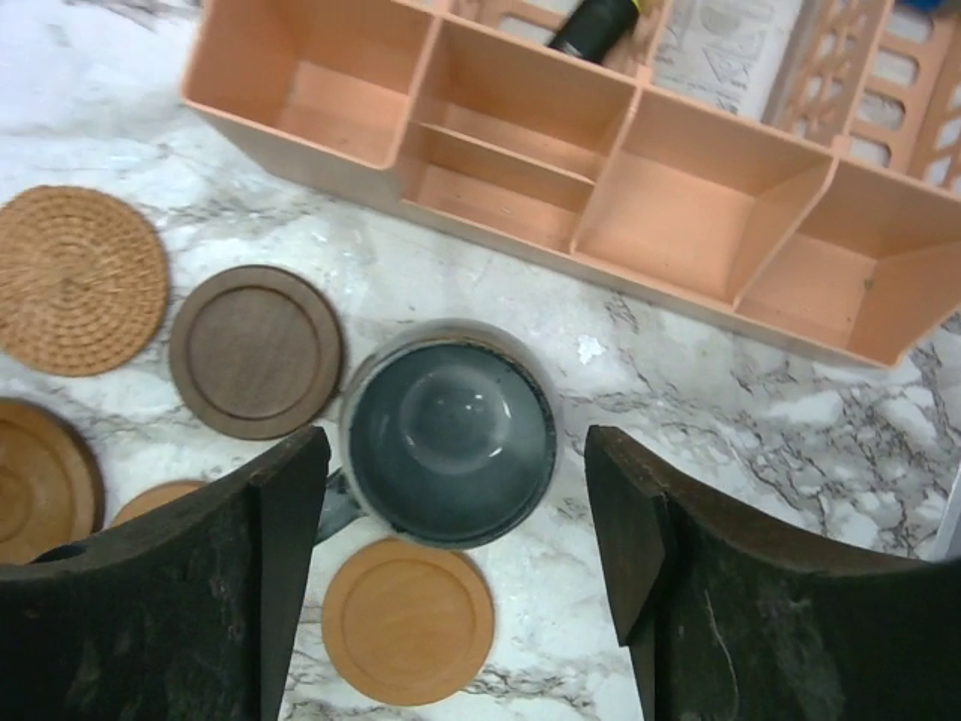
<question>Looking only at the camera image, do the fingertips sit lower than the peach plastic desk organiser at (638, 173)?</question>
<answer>yes</answer>
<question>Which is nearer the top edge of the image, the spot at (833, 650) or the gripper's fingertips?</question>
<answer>the gripper's fingertips</answer>
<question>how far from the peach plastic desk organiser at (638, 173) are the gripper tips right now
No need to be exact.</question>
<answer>8 in</answer>
